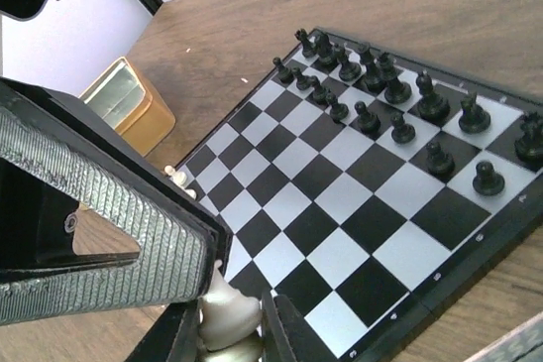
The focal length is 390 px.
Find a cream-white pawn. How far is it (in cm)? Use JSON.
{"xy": [231, 314], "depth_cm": 8.9}
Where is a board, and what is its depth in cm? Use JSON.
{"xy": [346, 225], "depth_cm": 26.6}
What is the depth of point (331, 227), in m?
0.272
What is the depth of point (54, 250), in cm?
12.4
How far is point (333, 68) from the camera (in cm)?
36.0
